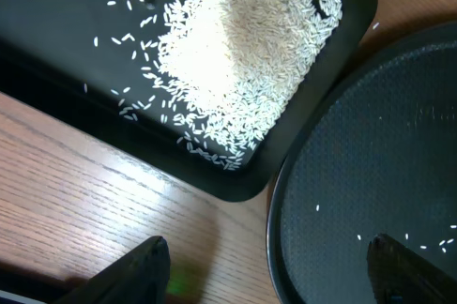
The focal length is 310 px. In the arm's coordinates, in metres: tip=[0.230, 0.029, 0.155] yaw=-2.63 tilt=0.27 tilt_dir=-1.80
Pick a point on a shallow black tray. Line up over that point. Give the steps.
Shallow black tray: at (38, 14)
Spot straight below the gripper: (231, 134)
Error right in the picture ≈ -0.129 m
Error up in the picture ≈ 0.089 m
Picture right, in the arm's axes = (cos(yaw), sin(yaw)) = (cos(-2.63), sin(-2.63)) = (-0.872, -0.490)
Picture up, in the arm's axes = (-sin(yaw), cos(yaw)) = (0.490, -0.872)
Move = error right · picture right + error up · picture up = -0.129 · (-0.872, -0.490) + 0.089 · (0.490, -0.872) = (0.156, -0.014) m
New position = tip + move = (0.230, 0.029) + (0.156, -0.014) = (0.386, 0.015) m
Distance to move = √(0.156² + (-0.014)²) = 0.157 m
Lined up already (within 0.02 m)? 0.157 ≥ 0.02, so no
